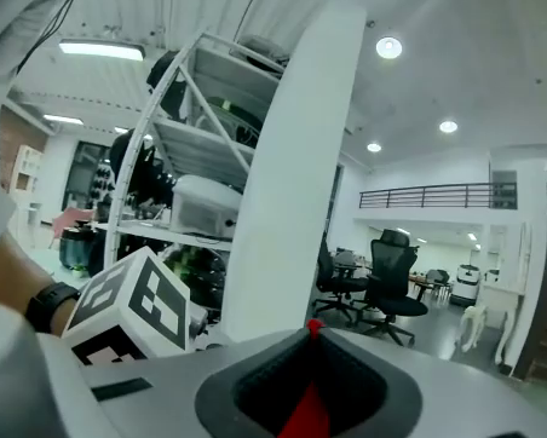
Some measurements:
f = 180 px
Figure out whether the spot at <186, 278> or the spot at <416, 330> is nearer the camera. -> spot at <186, 278>
The spot at <465, 278> vs the spot at <462, 361>, which is nearer the lens? -> spot at <462, 361>
What distance is the spot at <180, 191> from the camera at in millimetres? Number only. -> 725
the depth at the spot at <274, 127> in millimetres? Number only. -> 558
Work out how far the spot at <465, 278> is from the spot at <186, 278>. I need it in millimetres. Number only. -> 2562
Using depth, how far is the spot at <409, 343> from the spot at <180, 191> in millimetres? Number only. -> 1744
Estimate the camera's range to the spot at <409, 343>. I need it in millimetres. Number only. -> 939
